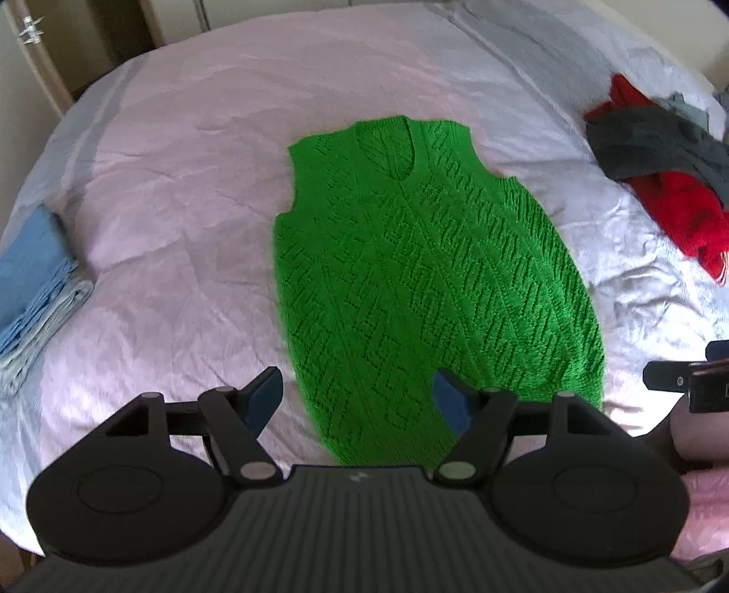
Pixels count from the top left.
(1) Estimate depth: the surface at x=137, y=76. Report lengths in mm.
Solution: Somewhere near 682 mm.
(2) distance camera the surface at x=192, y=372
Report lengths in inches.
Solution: Around 14 in.
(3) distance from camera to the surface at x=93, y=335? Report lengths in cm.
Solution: The depth is 36 cm.
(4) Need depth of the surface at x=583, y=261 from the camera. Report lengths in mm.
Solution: Maybe 411 mm.
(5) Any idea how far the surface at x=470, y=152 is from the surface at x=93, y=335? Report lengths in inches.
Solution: ~26 in
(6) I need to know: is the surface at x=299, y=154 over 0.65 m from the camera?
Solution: No.
